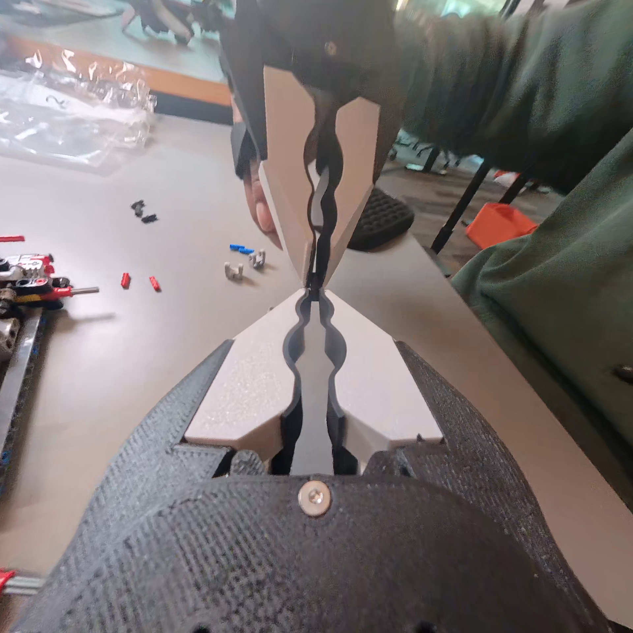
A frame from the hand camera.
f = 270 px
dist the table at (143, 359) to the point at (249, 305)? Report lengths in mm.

90 mm.

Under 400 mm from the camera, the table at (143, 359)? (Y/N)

Y.

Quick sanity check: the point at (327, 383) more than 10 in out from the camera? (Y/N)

N.

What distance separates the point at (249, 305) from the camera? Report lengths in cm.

23.8 cm.

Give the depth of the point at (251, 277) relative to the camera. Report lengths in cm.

26.2 cm.

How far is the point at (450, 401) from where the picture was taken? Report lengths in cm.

7.4 cm.

